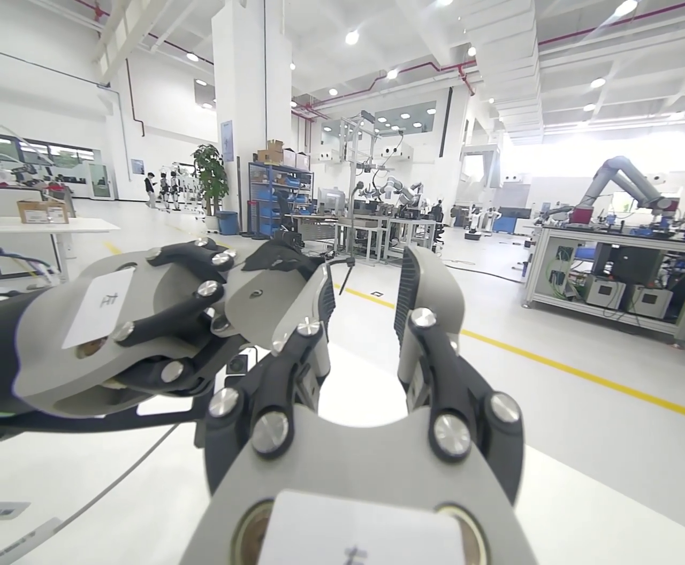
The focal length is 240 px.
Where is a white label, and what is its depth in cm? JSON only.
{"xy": [310, 528], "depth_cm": 4.3}
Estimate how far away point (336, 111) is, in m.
6.620
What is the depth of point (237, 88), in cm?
411.0
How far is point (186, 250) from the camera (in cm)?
12.5
